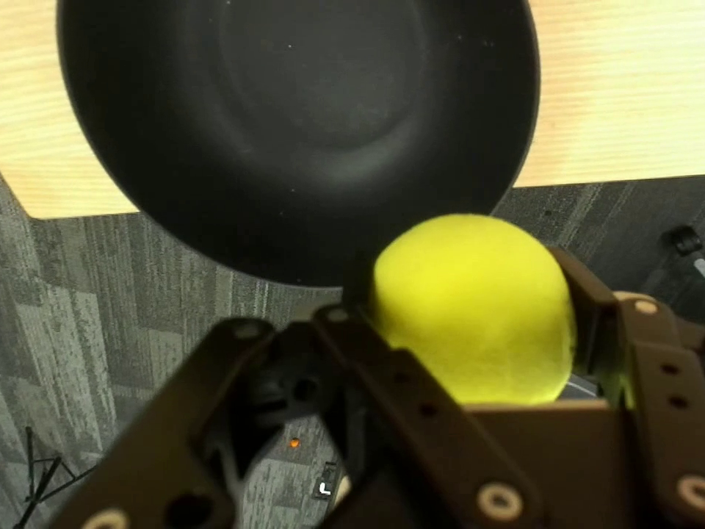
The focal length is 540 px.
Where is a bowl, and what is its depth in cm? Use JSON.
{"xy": [320, 81], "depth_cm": 25.4}
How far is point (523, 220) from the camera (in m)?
1.335
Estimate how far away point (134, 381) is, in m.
1.795
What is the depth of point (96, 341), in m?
1.677
